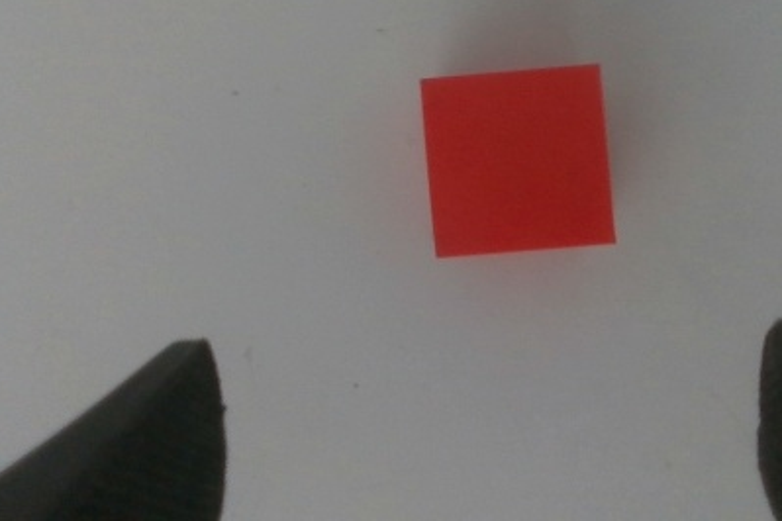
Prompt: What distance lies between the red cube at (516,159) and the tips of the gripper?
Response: 125 mm.

